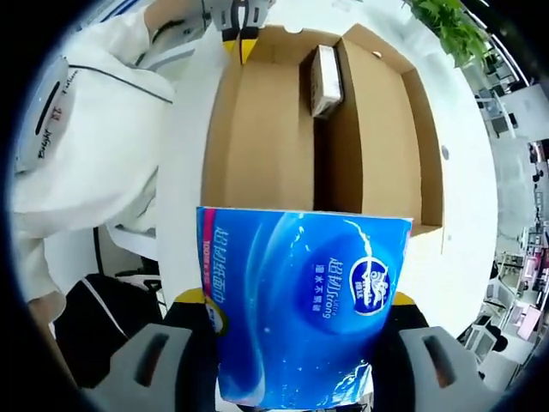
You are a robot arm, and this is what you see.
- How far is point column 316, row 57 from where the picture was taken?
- 21.1 centimetres
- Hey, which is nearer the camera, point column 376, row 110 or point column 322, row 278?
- point column 322, row 278
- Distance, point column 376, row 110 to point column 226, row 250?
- 23.2 centimetres
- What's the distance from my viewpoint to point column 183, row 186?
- 23.3 centimetres
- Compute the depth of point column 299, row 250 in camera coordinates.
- 6.2 centimetres
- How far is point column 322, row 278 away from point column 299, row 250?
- 1.3 centimetres
